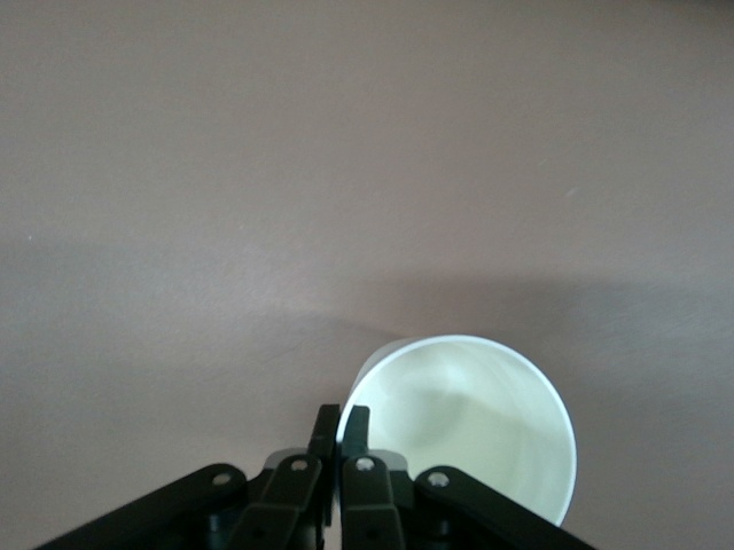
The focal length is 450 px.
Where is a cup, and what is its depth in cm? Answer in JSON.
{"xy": [457, 400], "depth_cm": 20.7}
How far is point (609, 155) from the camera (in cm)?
23.5
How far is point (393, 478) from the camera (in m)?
0.122
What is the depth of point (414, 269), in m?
0.238
